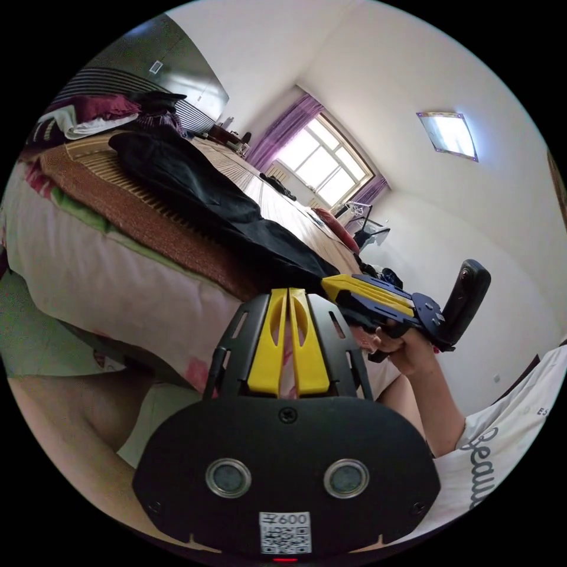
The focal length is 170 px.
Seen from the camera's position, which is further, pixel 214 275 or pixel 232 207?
pixel 232 207

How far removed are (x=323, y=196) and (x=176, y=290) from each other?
736.4 cm

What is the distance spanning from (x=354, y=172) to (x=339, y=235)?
5.12 m

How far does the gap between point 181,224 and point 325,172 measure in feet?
23.85

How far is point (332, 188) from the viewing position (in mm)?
6095

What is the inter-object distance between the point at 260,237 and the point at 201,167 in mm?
359

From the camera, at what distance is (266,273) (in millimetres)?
374

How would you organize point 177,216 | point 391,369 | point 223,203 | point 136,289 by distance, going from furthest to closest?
1. point 391,369
2. point 223,203
3. point 177,216
4. point 136,289

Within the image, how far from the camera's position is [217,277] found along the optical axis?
0.937 feet

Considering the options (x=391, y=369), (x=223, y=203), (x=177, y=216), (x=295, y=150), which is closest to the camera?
(x=177, y=216)

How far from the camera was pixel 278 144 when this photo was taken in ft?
15.56

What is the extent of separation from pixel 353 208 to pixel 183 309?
637.3cm

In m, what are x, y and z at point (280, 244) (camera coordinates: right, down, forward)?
(-0.026, -0.179, 0.645)

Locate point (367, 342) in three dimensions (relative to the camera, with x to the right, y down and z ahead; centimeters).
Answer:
(32.0, 20.9, 60.6)

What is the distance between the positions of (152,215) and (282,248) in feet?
1.50

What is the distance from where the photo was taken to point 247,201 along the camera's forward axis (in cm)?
62.2

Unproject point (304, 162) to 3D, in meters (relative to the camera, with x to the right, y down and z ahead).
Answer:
(0.657, -4.907, 5.370)

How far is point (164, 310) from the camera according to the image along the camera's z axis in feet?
0.78

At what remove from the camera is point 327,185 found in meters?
6.01

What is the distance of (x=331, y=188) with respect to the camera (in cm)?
611.2

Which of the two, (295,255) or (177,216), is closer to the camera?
(177,216)

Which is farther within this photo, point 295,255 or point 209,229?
point 295,255

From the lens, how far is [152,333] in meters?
0.24
